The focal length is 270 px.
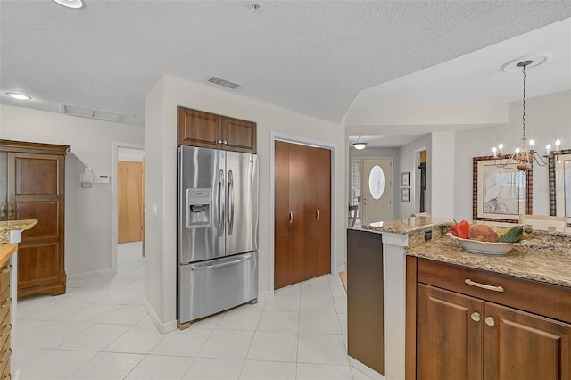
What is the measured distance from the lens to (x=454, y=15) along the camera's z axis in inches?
62.6

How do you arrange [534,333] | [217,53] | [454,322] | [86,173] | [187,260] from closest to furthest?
[534,333] < [454,322] < [217,53] < [187,260] < [86,173]

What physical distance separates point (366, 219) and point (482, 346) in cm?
685

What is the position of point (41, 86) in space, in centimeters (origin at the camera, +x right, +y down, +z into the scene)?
(-252, -106, 274)

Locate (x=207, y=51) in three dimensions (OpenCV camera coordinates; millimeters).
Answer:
(-597, -1060, 2025)

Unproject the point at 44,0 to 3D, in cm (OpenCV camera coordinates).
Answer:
(-136, -106, 149)

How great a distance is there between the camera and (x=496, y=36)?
5.87 feet

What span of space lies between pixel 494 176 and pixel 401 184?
312cm

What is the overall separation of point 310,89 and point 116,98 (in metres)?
2.25

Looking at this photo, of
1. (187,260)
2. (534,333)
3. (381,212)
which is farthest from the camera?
(381,212)

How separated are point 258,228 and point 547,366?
8.12 feet

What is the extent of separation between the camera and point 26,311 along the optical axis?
9.30 ft

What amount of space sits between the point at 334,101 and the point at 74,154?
3710 mm

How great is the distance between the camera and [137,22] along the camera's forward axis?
1.68m

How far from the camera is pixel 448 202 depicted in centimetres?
494

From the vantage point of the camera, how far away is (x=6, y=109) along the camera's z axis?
3.36 metres

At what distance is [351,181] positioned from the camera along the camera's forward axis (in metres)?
8.11

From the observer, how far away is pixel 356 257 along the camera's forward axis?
1.93m

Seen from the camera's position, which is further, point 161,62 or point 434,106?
point 434,106

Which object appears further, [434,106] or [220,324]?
[434,106]

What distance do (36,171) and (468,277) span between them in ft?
14.2

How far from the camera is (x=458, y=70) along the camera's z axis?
314 cm

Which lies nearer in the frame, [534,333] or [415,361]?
[534,333]
